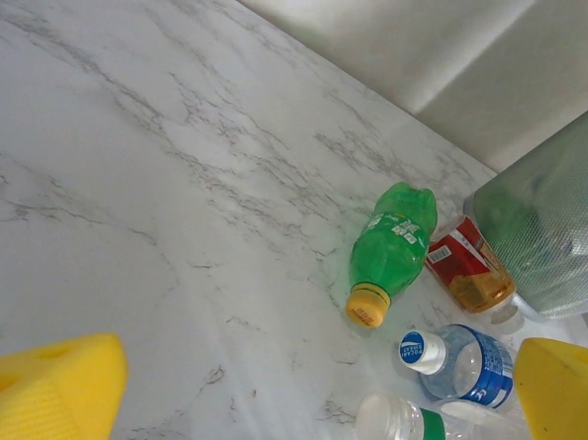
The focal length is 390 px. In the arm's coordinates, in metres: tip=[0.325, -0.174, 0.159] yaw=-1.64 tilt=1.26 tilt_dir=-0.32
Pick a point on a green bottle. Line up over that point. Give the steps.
Green bottle: at (395, 247)
Going straight down, the gripper lands at: (138, 438)
Offset right in the image ≈ 0.143 m
Offset up in the image ≈ 0.148 m
Image right, in the arm's axes = (cos(yaw), sin(yaw)) = (cos(-1.64), sin(-1.64)) = (-0.069, -0.998)
Image up, in the arm's axes = (-sin(yaw), cos(yaw)) = (0.998, -0.069)
Move = offset right × image right + offset up × image up = 0.143 × (-0.069, -0.998) + 0.148 × (0.998, -0.069) = (0.138, -0.153) m
Goal = tip + move = (0.325, -0.174) + (0.138, -0.153) = (0.463, -0.327) m
Distance to move = √(0.138² + (-0.153)²) = 0.206 m
Lined up before moving (within 0.02 m)? 0.206 ≥ 0.02, so no
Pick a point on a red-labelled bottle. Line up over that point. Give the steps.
Red-labelled bottle: at (470, 266)
Going straight down, the gripper lands at: (138, 438)
Offset right in the image ≈ 0.261 m
Offset up in the image ≈ 0.180 m
Image right, in the arm's axes = (cos(yaw), sin(yaw)) = (cos(-1.64), sin(-1.64)) = (-0.069, -0.998)
Image up, in the arm's axes = (-sin(yaw), cos(yaw)) = (0.998, -0.069)
Move = offset right × image right + offset up × image up = 0.261 × (-0.069, -0.998) + 0.180 × (0.998, -0.069) = (0.162, -0.273) m
Goal = tip + move = (0.325, -0.174) + (0.162, -0.273) = (0.487, -0.447) m
Distance to move = √(0.162² + (-0.273)²) = 0.317 m
Lined up before moving (within 0.02 m)? 0.317 ≥ 0.02, so no
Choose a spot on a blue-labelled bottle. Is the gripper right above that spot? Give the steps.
Blue-labelled bottle: at (465, 365)
Going straight down, the gripper lands at: (138, 438)
Offset right in the image ≈ 0.211 m
Offset up in the image ≈ 0.069 m
Image right, in the arm's axes = (cos(yaw), sin(yaw)) = (cos(-1.64), sin(-1.64)) = (-0.069, -0.998)
Image up, in the arm's axes = (-sin(yaw), cos(yaw)) = (0.998, -0.069)
Move = offset right × image right + offset up × image up = 0.211 × (-0.069, -0.998) + 0.069 × (0.998, -0.069) = (0.054, -0.215) m
Goal = tip + move = (0.325, -0.174) + (0.054, -0.215) = (0.379, -0.389) m
Distance to move = √(0.054² + (-0.215)²) = 0.222 m
Lined up (within 0.02 m)? 0.222 ≥ 0.02, so no
